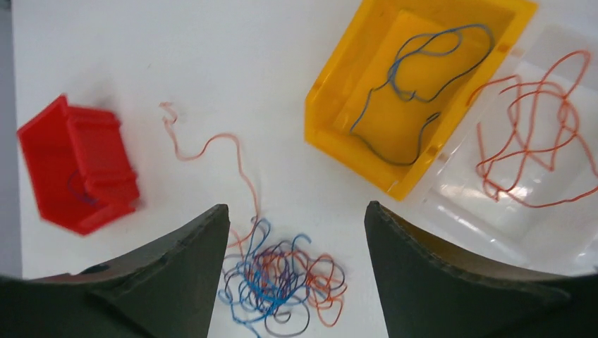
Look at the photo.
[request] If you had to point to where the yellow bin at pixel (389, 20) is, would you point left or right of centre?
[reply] Right
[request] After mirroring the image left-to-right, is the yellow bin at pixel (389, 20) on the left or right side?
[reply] Left
